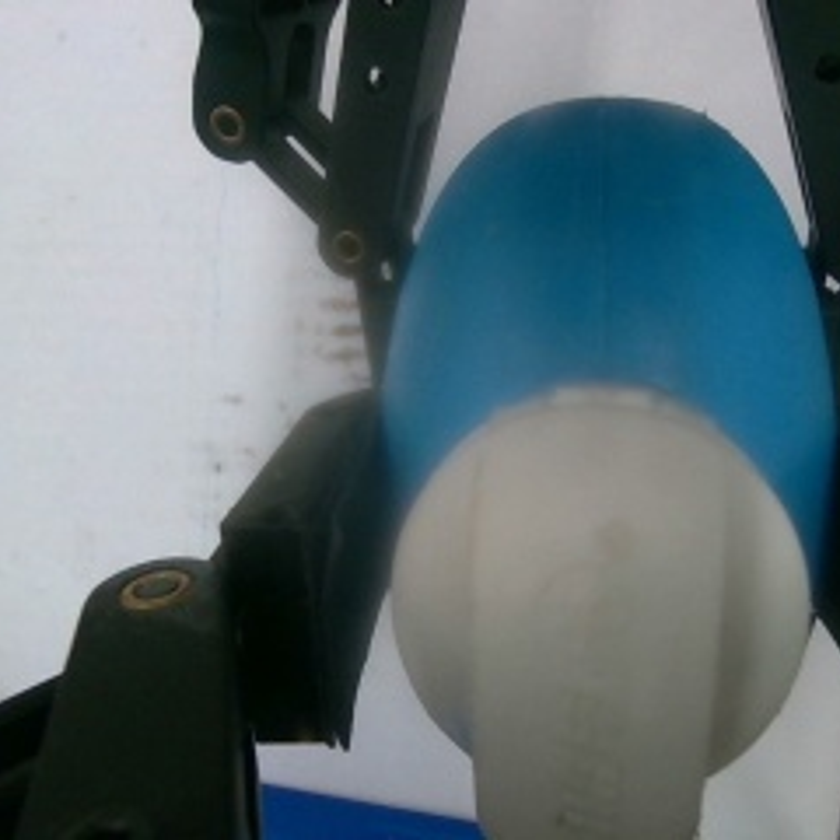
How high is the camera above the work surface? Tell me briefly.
It's 12.8 inches up.

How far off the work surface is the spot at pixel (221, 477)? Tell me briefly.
It's 0.0 inches up.

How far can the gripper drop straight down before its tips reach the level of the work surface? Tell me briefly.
The tips are 8.3 inches up.

